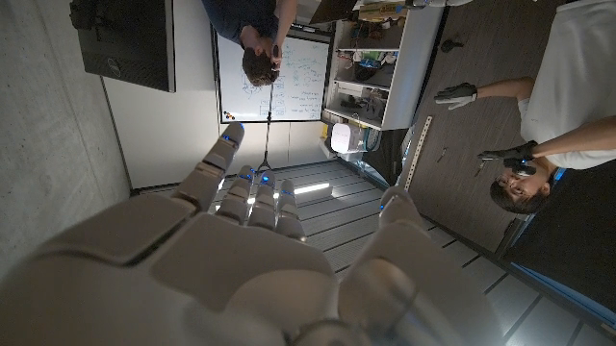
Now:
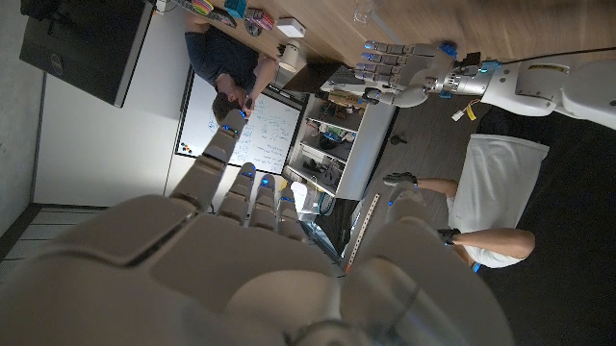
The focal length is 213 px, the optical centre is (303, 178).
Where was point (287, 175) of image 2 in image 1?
[326, 119]
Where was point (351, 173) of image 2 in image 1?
[397, 99]
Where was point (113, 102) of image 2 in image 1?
[167, 89]
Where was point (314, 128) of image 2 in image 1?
[347, 59]
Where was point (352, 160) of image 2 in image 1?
[396, 85]
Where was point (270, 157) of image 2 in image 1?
[307, 104]
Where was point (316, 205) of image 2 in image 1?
[361, 142]
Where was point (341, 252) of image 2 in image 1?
[394, 184]
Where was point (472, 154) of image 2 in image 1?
[559, 34]
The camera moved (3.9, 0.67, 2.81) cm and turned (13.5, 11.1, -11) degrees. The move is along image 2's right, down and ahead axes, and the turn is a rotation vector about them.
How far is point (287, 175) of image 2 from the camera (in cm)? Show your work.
Same point in image 1: (326, 119)
Lens distortion: small
Without the rotation = (326, 119) rotated by (-13.5, -11.1, 11) degrees = (290, 172)
Shift in x = 290 - 287 = 3 px, too small to triangulate
Depth by eye ≈ 274.8 cm
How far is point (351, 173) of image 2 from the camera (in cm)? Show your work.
Same point in image 1: (397, 99)
Lens distortion: small
Without the rotation = (397, 99) rotated by (-13.5, -11.1, 11) degrees = (355, 169)
Shift in x = 355 - 351 = 4 px, too small to triangulate
Depth by eye ≈ 213.2 cm
